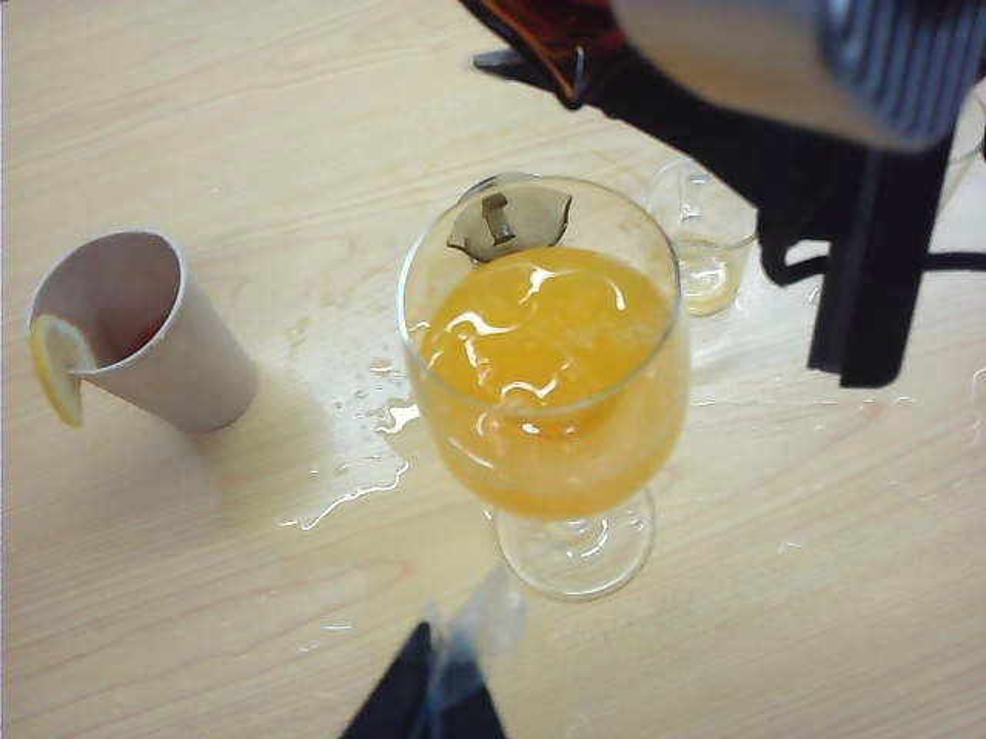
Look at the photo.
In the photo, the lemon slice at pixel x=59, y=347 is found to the left of the gripper.
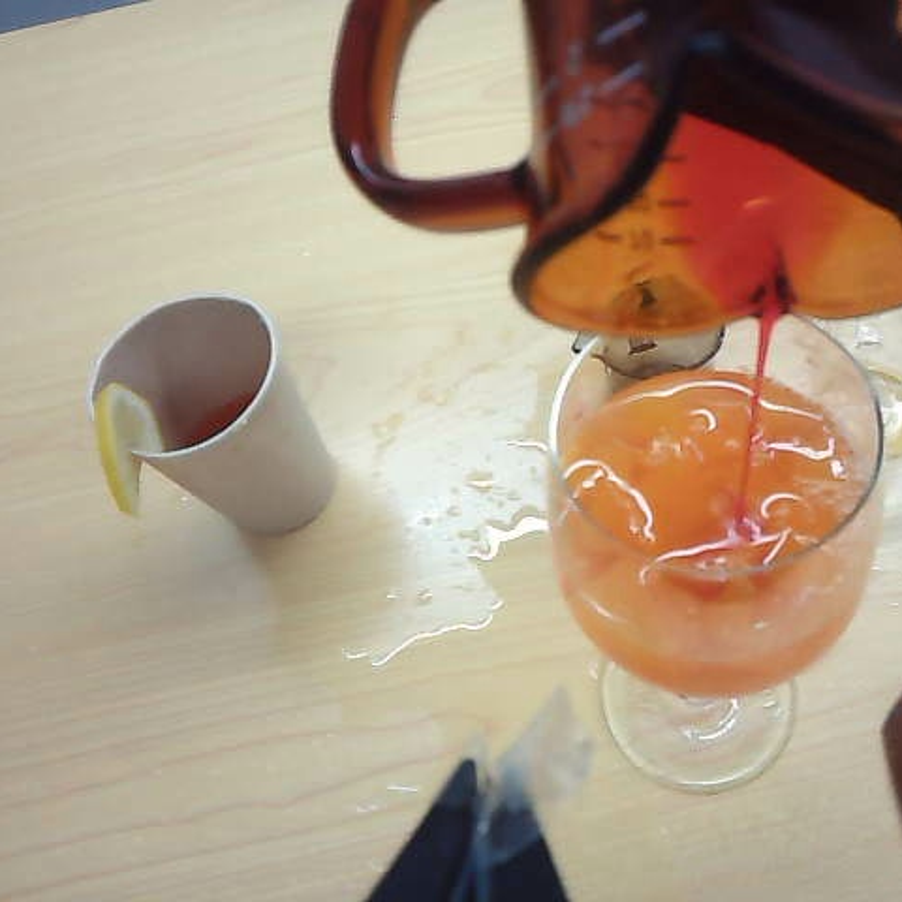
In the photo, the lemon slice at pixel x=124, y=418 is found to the left of the gripper.
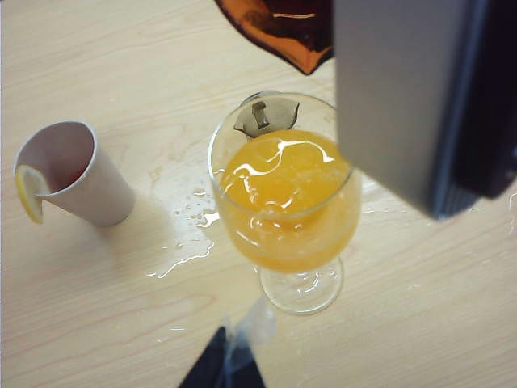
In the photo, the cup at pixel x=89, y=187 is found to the left of the gripper.
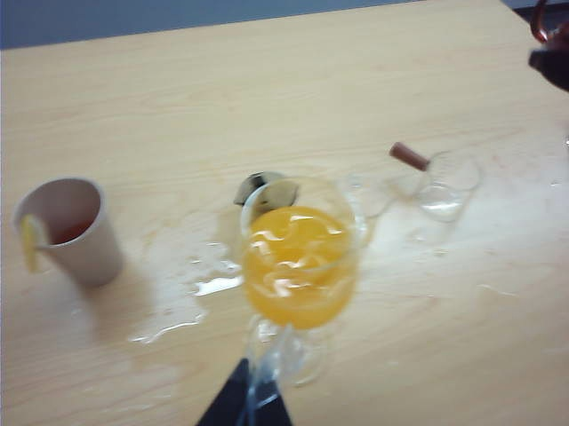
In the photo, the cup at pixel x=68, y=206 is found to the left of the gripper.
